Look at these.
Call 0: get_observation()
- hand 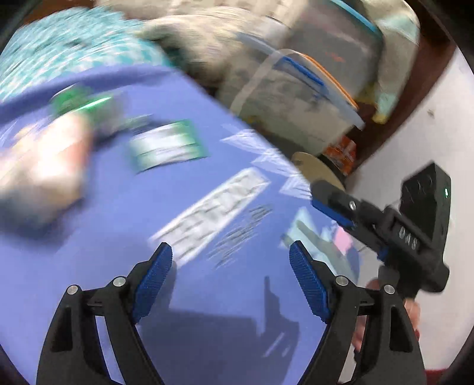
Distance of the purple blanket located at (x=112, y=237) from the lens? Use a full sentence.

From where the picture was taken, the purple blanket located at (x=112, y=237) is about 12.5 centimeters away.

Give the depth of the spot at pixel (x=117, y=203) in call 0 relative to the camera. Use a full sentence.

The picture puts the spot at pixel (x=117, y=203) in call 0 at a depth of 14.3 centimeters.

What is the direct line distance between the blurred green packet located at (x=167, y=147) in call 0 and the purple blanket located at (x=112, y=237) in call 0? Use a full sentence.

The direct distance between the blurred green packet located at (x=167, y=147) in call 0 and the purple blanket located at (x=112, y=237) in call 0 works out to 12.1 centimeters.

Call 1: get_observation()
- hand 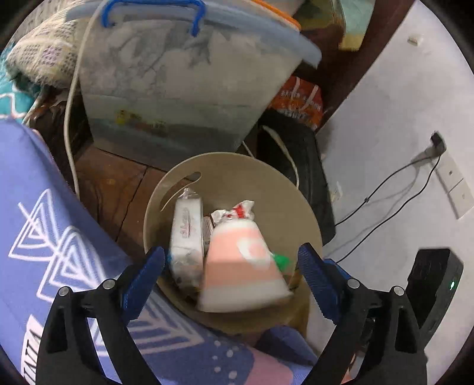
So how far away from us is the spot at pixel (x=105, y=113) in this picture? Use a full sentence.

The camera is separated from the spot at pixel (x=105, y=113) by 27.9 centimeters.

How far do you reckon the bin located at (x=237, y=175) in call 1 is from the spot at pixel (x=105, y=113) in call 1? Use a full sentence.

The vector from the bin located at (x=237, y=175) in call 1 to the spot at pixel (x=105, y=113) in call 1 has a length of 30.6 centimeters.

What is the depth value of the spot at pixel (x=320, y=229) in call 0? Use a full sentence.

The spot at pixel (x=320, y=229) in call 0 lies at roughly 25.3 centimeters from the camera.

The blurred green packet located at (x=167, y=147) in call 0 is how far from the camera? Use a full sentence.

The estimated depth of the blurred green packet located at (x=167, y=147) in call 0 from the camera is 19.9 centimeters.

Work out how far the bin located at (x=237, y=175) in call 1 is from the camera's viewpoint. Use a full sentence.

The bin located at (x=237, y=175) in call 1 sits 26.2 centimeters from the camera.

